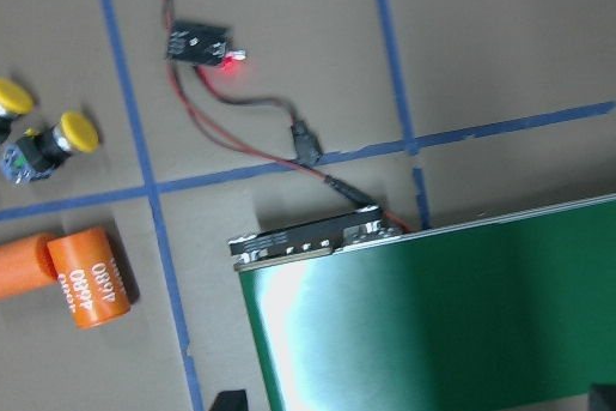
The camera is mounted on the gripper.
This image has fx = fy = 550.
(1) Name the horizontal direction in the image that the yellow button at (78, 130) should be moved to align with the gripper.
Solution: Right
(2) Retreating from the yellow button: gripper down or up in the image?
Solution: Down
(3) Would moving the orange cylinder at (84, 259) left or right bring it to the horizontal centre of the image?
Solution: Right
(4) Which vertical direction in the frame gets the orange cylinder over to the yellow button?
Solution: Up
